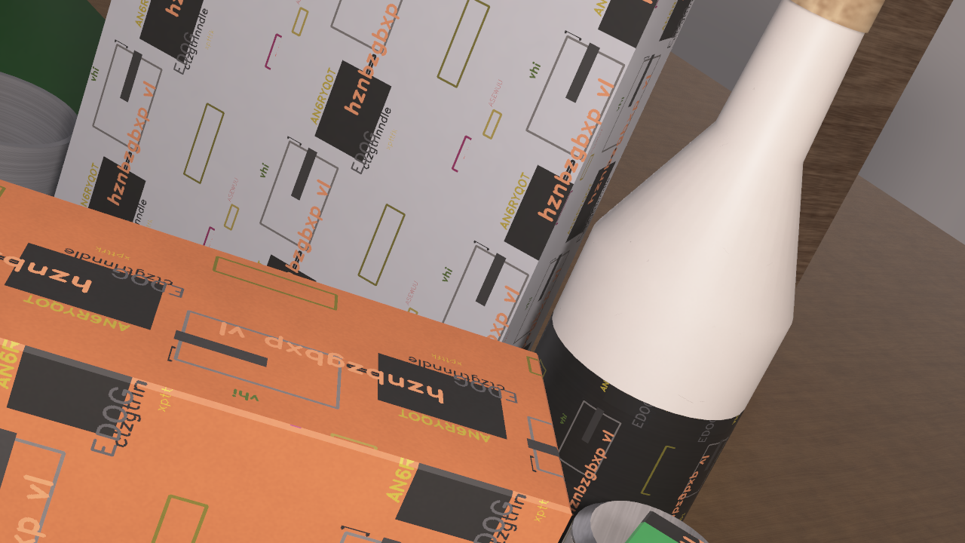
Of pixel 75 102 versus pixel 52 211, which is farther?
pixel 75 102

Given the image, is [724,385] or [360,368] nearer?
[360,368]

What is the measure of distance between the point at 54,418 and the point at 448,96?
275mm

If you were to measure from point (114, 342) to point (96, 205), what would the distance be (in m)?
0.335

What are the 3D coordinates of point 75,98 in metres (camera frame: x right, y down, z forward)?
(-0.265, -0.113, 0.879)

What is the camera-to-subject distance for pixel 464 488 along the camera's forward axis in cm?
24.0

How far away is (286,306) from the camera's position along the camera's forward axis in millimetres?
270

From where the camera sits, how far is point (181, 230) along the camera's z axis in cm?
54.0

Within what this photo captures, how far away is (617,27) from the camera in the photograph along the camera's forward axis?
452 millimetres

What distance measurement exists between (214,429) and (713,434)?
26.4 cm

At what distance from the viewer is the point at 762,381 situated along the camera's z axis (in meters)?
3.046

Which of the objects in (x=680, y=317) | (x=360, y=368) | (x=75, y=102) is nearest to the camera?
(x=360, y=368)

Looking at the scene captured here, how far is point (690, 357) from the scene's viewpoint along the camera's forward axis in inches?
17.34

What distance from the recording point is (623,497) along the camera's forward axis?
0.462 metres

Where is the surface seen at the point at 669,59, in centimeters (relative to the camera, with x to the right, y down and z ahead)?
(80.8, -91.2, 581.5)

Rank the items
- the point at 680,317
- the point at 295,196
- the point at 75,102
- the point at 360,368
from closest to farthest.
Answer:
the point at 360,368, the point at 680,317, the point at 295,196, the point at 75,102

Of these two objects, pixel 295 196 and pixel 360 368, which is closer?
pixel 360 368

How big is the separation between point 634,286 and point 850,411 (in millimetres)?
2787

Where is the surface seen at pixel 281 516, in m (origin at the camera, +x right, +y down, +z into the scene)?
(-0.036, 0.044, 0.240)

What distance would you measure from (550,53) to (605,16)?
0.076 ft

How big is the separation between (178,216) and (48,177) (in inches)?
3.84

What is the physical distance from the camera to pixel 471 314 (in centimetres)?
49.8

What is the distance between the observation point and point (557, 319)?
18.56 inches
